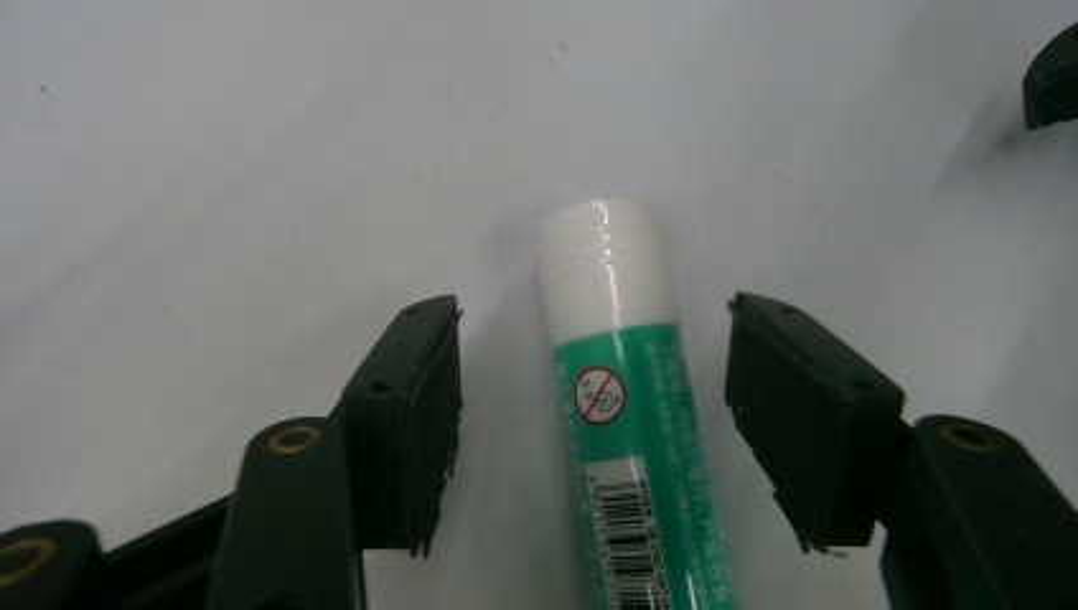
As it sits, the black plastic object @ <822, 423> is 4.4 centimeters tall.
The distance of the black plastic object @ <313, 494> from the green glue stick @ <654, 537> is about 5.4 centimeters.
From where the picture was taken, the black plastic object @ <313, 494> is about 6.7 centimeters away.
